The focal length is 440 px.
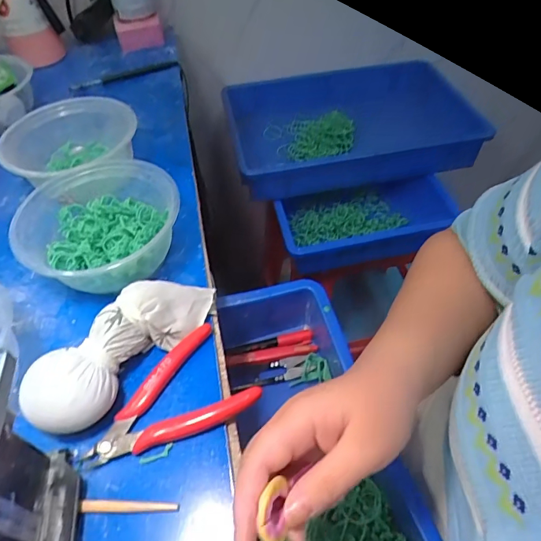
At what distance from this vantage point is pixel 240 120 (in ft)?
2.735

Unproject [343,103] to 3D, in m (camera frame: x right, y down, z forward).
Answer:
(0.139, -0.317, 0.827)

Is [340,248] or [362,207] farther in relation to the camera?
[362,207]

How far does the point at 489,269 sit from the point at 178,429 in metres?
0.261

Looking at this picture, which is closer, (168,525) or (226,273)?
(168,525)

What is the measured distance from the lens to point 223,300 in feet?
1.451

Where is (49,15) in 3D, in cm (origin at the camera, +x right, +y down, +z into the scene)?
(-32.2, -37.2, 63.5)

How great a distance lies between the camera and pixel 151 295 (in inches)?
13.05

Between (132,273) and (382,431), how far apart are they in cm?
22.9

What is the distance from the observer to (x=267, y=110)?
820 millimetres

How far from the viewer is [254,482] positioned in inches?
8.62

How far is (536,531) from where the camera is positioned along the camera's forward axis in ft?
0.712

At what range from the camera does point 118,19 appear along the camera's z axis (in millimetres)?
674

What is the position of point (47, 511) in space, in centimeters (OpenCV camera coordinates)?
(-13.4, 14.5, 26.2)

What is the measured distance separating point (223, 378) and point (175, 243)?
5.77 inches

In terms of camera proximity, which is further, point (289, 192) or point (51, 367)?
point (289, 192)

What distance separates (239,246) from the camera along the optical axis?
3.515 feet

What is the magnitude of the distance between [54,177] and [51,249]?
8.0cm

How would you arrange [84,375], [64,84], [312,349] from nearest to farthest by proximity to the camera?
[84,375]
[312,349]
[64,84]

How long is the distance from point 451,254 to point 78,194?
350 millimetres

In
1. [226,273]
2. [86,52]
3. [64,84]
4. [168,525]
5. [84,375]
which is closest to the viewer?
[168,525]

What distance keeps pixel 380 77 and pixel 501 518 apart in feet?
2.697

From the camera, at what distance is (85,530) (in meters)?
0.267
